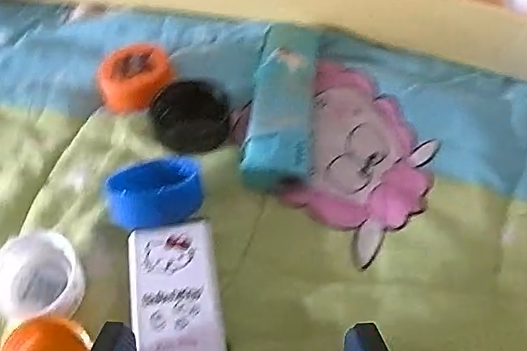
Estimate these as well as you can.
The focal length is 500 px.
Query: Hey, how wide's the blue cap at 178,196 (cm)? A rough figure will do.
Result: around 3 centimeters
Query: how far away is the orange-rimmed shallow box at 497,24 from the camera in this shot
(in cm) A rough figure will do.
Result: around 18 centimeters
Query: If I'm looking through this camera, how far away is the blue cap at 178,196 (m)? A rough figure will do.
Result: around 0.15 meters
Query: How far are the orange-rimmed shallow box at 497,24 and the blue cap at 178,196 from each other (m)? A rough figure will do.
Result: around 0.15 meters
